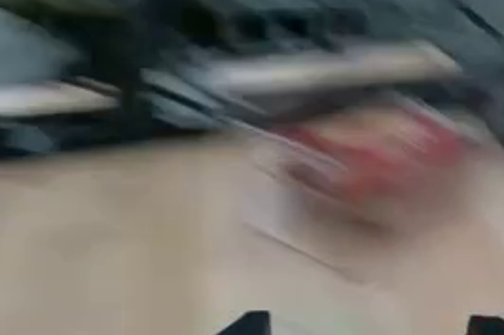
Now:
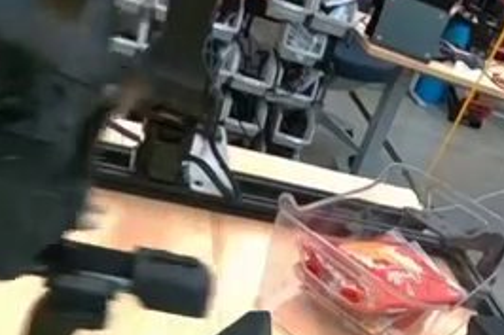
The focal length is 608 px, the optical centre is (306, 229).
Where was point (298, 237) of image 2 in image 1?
[262, 138]
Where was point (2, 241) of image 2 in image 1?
moved
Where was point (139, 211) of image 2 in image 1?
[121, 164]
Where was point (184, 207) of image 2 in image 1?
[170, 146]
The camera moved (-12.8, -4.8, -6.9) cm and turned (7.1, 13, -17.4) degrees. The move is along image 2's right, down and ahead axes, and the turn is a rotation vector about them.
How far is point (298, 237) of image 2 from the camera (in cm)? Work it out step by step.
In image 1: (262, 138)
Lens distortion: small
Corrected for the turn = (262, 138) rotated by (-7.1, -13, 17.4) degrees = (141, 181)
Shift in x = 141 - 298 = -157 px
Pixels from centre = 141 - 306 = -165 px
Depth = (focal length · move right - pixels from centre · move ahead) / shift = (608 · (-12.8) - (-165) · (-6.9)) / (-157) = (-7782.4 - 1138.5) / (-157) = -8920.9 / (-157) = 56.8 cm
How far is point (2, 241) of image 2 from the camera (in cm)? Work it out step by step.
In image 1: it moved, so can't triangulate
Estimated depth ≈ 18.9 cm
